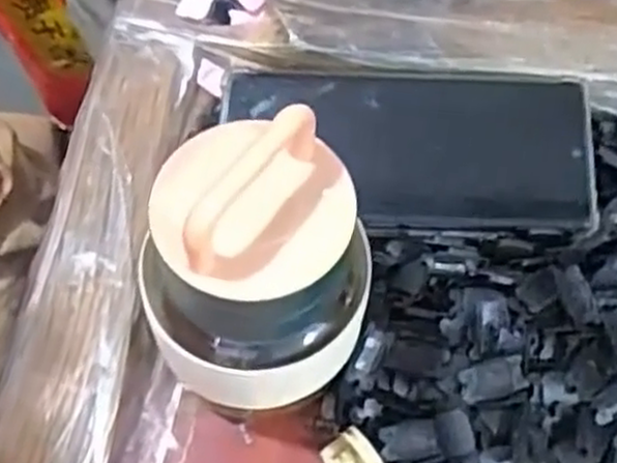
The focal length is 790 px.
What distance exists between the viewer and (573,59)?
35.9 centimetres

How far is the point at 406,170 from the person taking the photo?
1.131 feet

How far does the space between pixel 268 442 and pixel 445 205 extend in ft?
0.397

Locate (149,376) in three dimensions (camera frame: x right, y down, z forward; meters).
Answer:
(-0.062, 0.056, 0.324)

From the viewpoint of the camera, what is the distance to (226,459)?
12.22 inches

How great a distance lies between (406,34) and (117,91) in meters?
0.136

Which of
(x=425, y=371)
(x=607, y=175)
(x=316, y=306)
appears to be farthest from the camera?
(x=607, y=175)

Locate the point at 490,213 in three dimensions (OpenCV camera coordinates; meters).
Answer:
(0.079, -0.008, 0.338)

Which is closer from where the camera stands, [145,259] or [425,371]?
[145,259]

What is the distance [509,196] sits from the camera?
337 mm

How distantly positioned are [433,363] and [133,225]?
0.440 ft

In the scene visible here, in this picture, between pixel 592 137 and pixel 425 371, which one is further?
pixel 592 137

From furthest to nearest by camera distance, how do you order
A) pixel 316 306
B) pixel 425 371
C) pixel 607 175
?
pixel 607 175
pixel 425 371
pixel 316 306

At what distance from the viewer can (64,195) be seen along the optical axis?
0.343 metres

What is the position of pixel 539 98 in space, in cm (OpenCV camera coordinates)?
(10.5, -6.0, 34.7)

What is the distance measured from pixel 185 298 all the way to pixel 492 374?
11.8cm

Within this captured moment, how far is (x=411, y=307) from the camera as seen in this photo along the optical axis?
0.316 metres

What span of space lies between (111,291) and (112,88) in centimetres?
10.1

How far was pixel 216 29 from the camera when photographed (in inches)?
15.03

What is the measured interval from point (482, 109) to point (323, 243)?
15.2 centimetres

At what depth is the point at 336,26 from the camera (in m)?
0.369

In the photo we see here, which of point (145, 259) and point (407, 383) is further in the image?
point (407, 383)

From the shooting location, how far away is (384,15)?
37.2 cm
